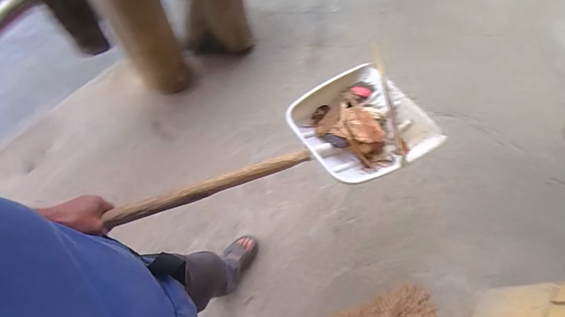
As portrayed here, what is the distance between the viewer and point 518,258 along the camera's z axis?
126.7 cm

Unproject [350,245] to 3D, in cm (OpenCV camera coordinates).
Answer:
(28.3, 36.5, 136.2)

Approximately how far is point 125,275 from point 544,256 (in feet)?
4.949

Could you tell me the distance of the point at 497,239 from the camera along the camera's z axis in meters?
1.316

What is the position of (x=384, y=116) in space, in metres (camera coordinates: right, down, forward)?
(0.323, -0.134, 1.033)

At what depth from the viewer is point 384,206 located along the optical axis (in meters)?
1.406

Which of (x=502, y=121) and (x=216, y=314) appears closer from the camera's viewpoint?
(x=216, y=314)

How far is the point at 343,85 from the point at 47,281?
3.340 ft

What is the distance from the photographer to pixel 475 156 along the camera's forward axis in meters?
1.478

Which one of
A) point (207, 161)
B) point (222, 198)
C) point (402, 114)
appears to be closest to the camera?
point (402, 114)

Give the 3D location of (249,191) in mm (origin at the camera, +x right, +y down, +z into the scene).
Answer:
(-147, 147, 1463)

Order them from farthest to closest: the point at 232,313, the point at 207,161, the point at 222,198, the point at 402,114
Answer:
the point at 207,161, the point at 222,198, the point at 232,313, the point at 402,114

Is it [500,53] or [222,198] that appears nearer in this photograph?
[222,198]

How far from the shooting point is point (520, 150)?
1464 mm

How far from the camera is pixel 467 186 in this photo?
141.1cm

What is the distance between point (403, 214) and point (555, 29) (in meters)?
1.317

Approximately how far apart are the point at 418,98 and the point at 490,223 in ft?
2.160

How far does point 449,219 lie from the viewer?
1.368 meters

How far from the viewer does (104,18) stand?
1.340m

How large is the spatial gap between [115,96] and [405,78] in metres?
1.490

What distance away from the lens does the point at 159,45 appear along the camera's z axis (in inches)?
58.38

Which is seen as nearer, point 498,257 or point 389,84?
point 389,84

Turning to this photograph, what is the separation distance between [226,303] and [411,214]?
2.764 feet
